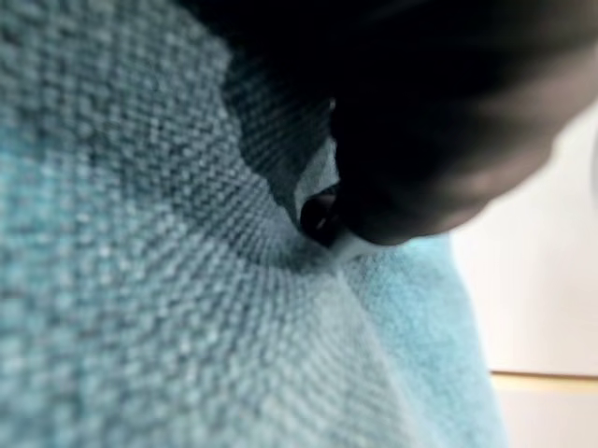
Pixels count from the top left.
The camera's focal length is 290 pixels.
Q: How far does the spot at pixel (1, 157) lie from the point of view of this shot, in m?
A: Somewhere near 0.042 m.
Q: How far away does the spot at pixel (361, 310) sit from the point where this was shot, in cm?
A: I'd say 9.3 cm.
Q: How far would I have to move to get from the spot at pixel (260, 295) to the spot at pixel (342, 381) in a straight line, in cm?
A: About 3.0 cm, straight-line.
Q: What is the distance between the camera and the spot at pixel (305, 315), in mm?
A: Close to 68 mm.
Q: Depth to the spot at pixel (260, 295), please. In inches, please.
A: 2.4 in from the camera.
